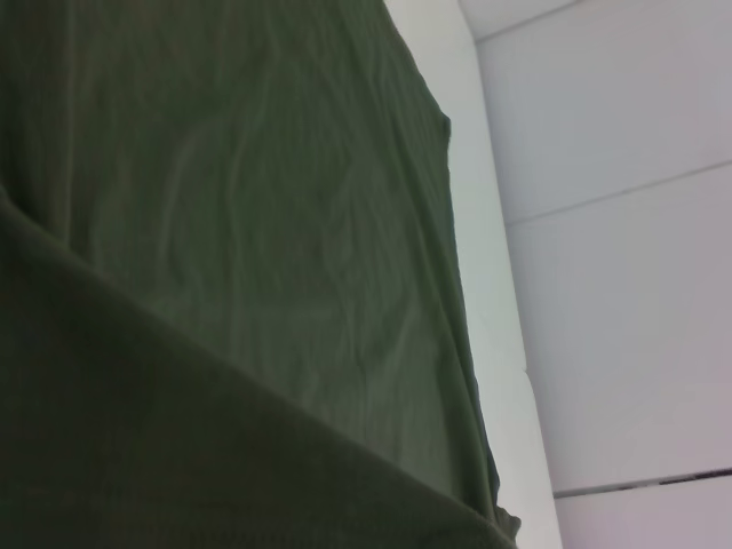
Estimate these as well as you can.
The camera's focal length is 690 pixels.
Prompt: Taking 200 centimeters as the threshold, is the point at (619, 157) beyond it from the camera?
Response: No

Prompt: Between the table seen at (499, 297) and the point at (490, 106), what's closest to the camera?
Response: The table seen at (499, 297)

